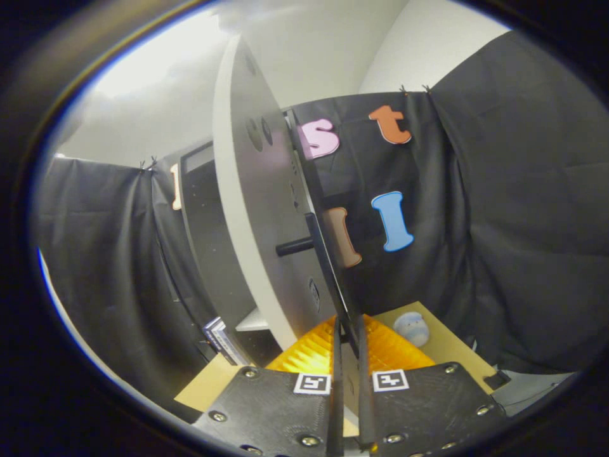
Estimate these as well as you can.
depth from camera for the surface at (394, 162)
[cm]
92.7 centimetres

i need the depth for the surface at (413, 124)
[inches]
35.4 inches

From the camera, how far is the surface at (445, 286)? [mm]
909 millimetres

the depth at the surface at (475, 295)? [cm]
88.1 centimetres

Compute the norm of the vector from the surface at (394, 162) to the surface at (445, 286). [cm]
82.9 centimetres

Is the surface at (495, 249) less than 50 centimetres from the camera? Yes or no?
No

